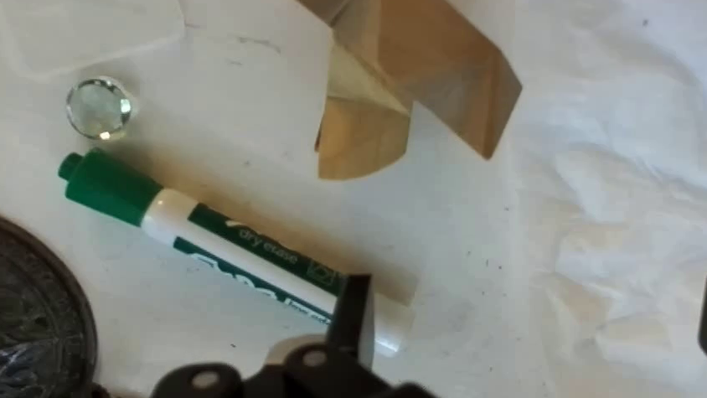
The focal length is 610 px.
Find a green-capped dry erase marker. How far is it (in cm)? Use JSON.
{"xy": [117, 191], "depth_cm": 18.8}
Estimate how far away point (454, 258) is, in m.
0.218
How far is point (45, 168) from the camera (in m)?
0.198
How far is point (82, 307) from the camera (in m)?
0.210
